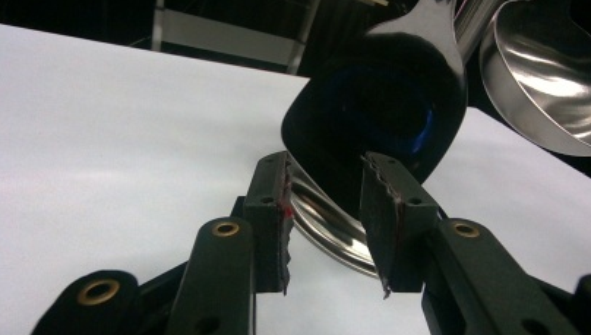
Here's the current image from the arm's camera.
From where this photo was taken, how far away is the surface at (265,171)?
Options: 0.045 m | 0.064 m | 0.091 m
0.091 m
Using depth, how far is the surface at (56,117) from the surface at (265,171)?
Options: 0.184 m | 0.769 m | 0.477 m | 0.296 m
0.184 m
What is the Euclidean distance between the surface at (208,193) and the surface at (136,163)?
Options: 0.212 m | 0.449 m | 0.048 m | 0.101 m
0.048 m
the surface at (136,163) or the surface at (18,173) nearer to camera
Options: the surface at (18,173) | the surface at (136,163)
the surface at (18,173)
